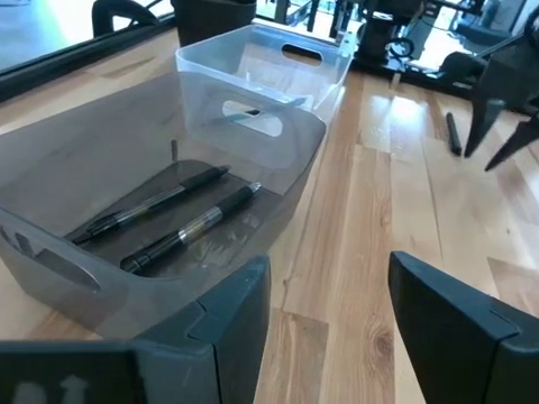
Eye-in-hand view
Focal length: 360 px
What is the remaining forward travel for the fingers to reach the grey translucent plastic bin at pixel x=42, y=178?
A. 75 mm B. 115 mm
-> B. 115 mm
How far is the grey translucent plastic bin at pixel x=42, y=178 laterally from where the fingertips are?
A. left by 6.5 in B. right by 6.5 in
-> A. left by 6.5 in
